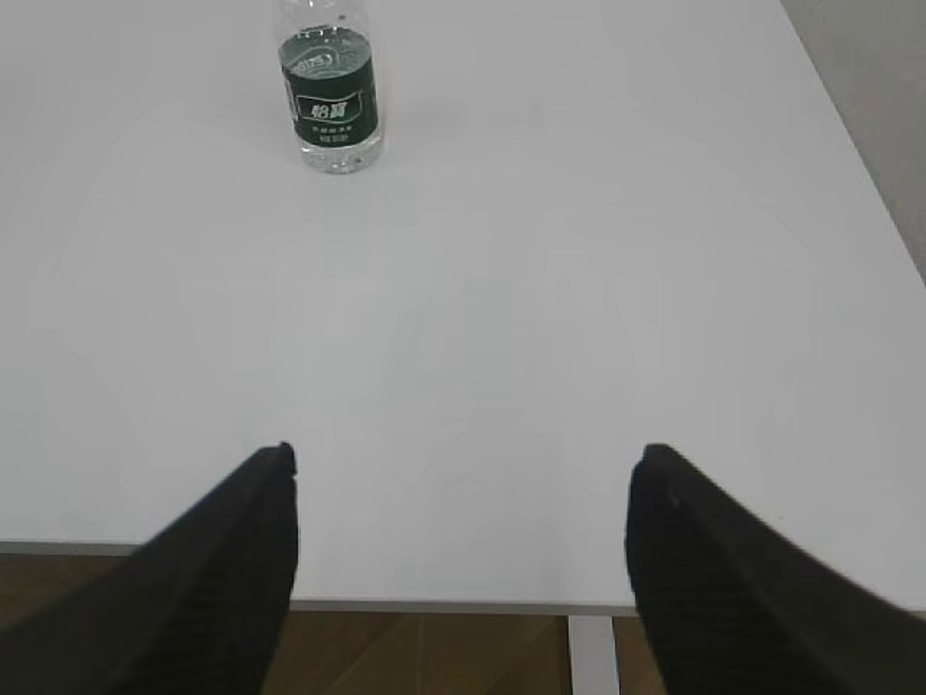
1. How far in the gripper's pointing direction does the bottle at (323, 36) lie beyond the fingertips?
About 378 millimetres.
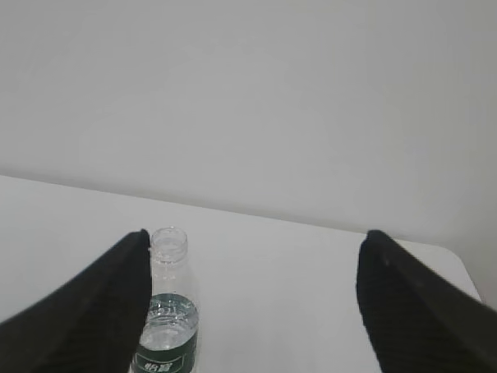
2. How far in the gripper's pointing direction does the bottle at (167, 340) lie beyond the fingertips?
About 153 millimetres.
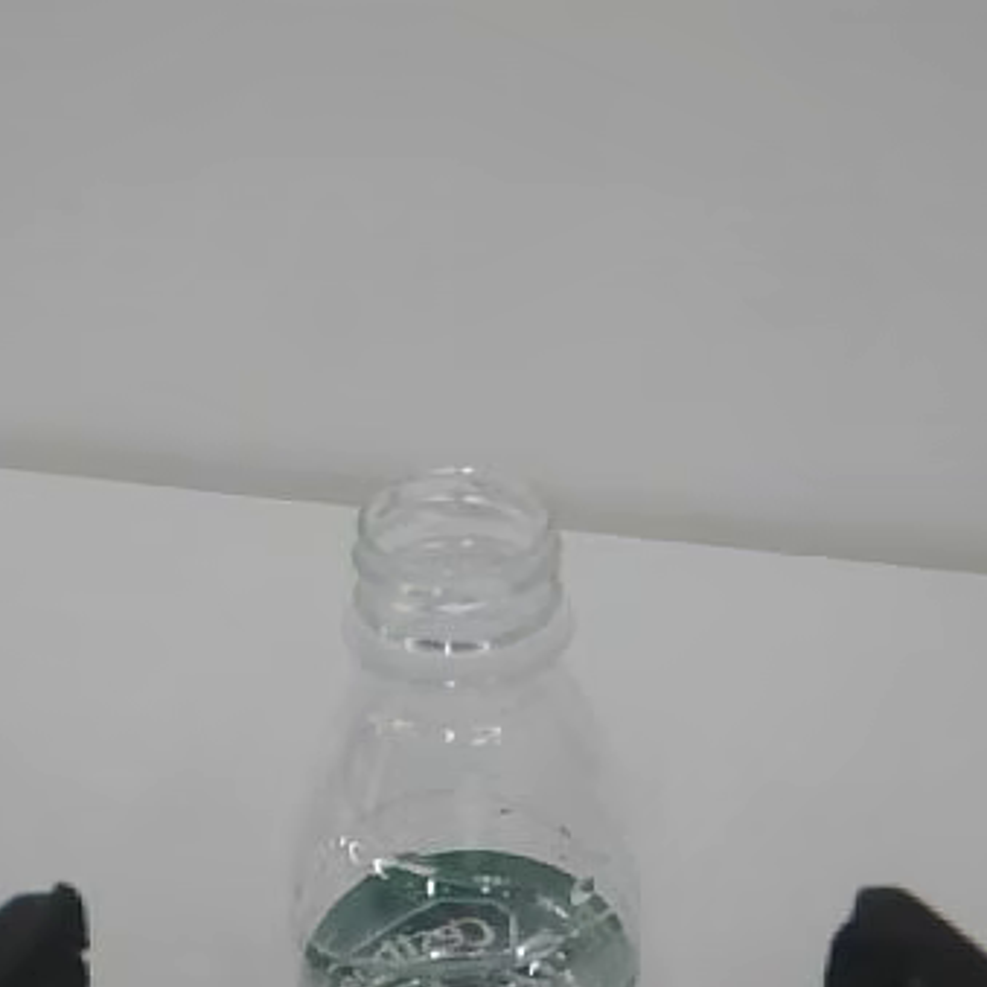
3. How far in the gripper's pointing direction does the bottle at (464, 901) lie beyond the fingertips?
About 88 millimetres.
